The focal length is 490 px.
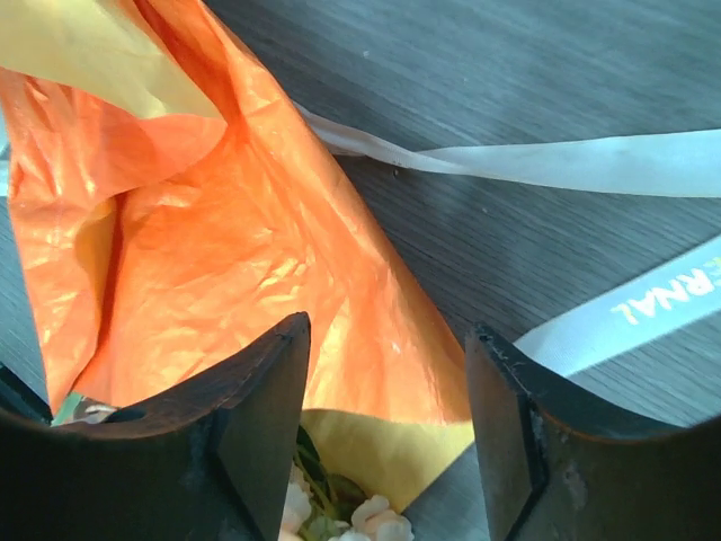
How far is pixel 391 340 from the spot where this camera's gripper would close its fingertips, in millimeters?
32

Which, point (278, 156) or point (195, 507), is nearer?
point (195, 507)

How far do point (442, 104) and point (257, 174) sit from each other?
85 millimetres

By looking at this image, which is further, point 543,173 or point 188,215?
point 188,215

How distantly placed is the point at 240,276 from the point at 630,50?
17.9 centimetres

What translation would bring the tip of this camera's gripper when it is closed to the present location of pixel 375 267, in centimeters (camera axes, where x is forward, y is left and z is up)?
(3.0, 0.2, 1.8)

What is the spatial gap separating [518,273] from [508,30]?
9.9 centimetres

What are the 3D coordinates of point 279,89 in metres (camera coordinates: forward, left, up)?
(0.179, 0.029, 0.066)

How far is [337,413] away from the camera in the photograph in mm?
265

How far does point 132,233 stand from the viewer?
0.238 metres

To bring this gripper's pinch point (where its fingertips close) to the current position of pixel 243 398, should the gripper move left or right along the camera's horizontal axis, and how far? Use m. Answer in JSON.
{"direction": "left", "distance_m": 0.028}

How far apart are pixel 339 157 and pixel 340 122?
1.6 cm

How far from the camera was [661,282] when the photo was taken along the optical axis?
181 millimetres

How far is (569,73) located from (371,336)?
0.416 ft

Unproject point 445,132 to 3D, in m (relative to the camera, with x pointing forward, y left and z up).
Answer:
(0.210, -0.037, 0.060)

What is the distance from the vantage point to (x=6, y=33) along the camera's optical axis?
17.3cm

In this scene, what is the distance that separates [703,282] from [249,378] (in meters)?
0.172

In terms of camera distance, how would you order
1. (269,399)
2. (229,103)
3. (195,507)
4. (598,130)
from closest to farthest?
(195,507) → (269,399) → (598,130) → (229,103)

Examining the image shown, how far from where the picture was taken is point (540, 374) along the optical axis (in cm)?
9.5

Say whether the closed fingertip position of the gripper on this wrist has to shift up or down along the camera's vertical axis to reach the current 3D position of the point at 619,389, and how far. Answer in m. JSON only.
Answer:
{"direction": "down", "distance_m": 0.033}

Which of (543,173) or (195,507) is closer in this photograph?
(195,507)

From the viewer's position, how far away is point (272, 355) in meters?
0.108

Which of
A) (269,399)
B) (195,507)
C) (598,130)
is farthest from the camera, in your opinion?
(598,130)

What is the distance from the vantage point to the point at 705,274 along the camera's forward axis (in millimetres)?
174

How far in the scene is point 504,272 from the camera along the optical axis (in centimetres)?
21.0

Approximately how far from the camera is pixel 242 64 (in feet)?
0.590

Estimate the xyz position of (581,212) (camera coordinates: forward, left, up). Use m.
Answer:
(0.190, -0.089, 0.023)
